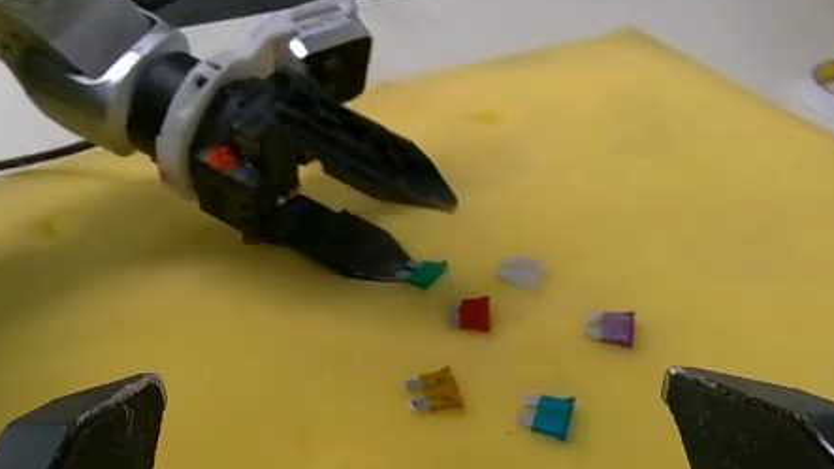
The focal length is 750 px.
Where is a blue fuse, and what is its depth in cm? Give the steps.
Location: (548, 415)
Edge pixels: (527, 410), (571, 420)
Span in the image = √((571 − 527)² + (420 − 410)²) = 45 px
Actual span ≈ 1.6 cm
Depth = focal length × actual span / span in the image = 750 × 1.6 / 45 = 26.7 cm
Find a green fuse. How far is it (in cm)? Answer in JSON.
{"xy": [422, 274], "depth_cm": 33.0}
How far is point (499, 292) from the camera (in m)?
0.321
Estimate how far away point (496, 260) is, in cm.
33.9
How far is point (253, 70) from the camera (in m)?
0.317
